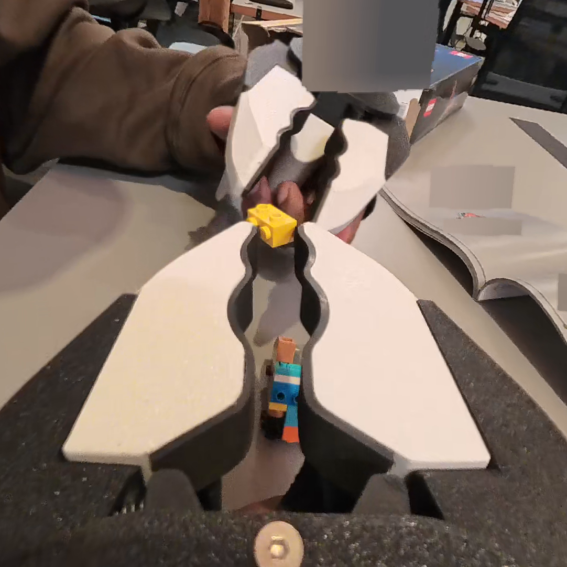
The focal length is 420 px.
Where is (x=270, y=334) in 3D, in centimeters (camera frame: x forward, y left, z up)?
(24.9, 0.8, -2.8)

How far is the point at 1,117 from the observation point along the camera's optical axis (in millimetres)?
322

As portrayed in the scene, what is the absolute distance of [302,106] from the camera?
19.5cm

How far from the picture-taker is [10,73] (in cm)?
30.9

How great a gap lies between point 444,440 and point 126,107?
13.16 inches

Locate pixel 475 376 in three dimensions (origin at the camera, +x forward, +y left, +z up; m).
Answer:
(0.080, -0.035, -0.017)

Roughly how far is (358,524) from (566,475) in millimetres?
34

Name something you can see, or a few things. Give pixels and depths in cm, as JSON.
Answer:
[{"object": "dark box", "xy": [445, 89], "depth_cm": 50.6}, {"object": "grey table", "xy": [48, 269], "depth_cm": 25.4}, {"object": "small yellow brick", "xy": [270, 224], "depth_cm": 13.9}, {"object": "small multicoloured lego build", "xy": [284, 389], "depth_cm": 18.8}]

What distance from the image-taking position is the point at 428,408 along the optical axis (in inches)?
2.90

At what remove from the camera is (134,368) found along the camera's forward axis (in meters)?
0.08

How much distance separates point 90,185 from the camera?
1.077 ft

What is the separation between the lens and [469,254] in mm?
308

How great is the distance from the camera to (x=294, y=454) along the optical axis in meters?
0.20

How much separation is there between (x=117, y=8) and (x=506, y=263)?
0.46 metres
